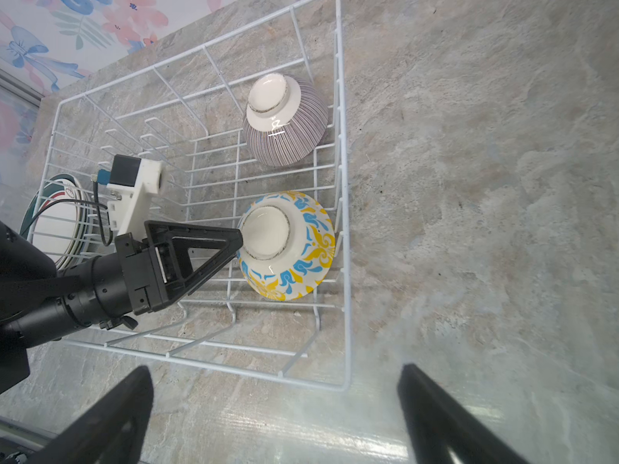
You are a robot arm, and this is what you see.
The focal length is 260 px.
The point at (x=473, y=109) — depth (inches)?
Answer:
About 12.2 inches
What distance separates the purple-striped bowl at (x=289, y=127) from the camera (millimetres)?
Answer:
About 292 millimetres
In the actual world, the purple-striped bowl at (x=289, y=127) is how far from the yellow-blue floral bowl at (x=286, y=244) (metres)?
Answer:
About 0.133 metres
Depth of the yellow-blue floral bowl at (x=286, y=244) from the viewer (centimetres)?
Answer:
About 23.7 centimetres
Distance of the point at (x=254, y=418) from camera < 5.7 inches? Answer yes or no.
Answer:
No
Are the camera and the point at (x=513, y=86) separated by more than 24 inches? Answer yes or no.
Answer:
No
